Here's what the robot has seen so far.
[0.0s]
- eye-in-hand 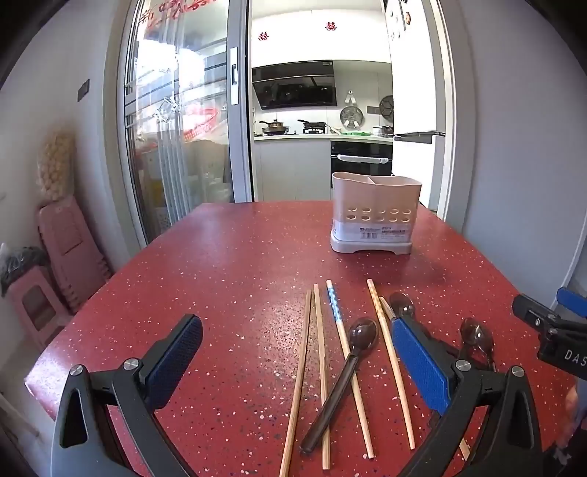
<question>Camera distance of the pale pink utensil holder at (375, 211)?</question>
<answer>About 35.4cm</answer>
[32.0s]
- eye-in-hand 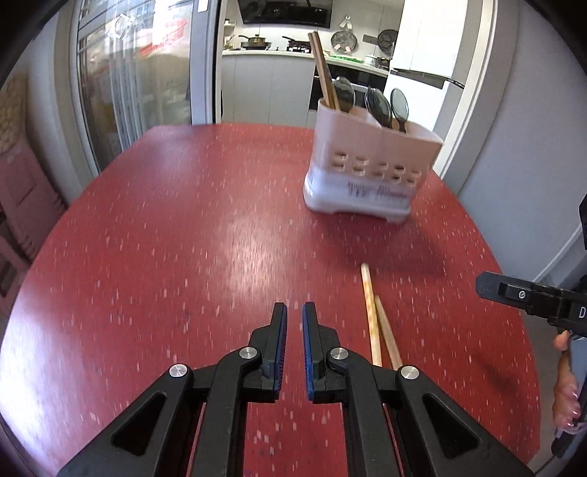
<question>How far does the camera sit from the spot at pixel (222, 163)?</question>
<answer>About 29.2cm</answer>
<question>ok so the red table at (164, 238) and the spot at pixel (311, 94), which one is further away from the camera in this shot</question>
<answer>The spot at pixel (311, 94)</answer>
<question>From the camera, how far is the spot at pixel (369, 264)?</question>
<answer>About 20.5cm</answer>
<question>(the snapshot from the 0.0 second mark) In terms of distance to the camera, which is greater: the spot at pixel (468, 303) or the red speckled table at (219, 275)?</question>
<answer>The red speckled table at (219, 275)</answer>
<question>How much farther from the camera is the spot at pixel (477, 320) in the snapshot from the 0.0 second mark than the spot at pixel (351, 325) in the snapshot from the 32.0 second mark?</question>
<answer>6.2cm</answer>
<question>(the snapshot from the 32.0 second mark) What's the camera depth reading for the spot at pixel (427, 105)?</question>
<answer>About 51.8cm</answer>
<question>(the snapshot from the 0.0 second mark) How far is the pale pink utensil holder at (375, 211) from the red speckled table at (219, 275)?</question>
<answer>About 27.4cm</answer>
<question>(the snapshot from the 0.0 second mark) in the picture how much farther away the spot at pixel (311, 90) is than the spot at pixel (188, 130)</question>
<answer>About 134.0cm</answer>
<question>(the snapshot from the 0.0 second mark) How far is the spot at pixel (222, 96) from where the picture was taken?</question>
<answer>About 60.6cm</answer>
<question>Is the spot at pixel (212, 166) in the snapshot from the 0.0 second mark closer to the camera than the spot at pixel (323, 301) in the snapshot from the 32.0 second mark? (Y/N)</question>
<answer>N</answer>
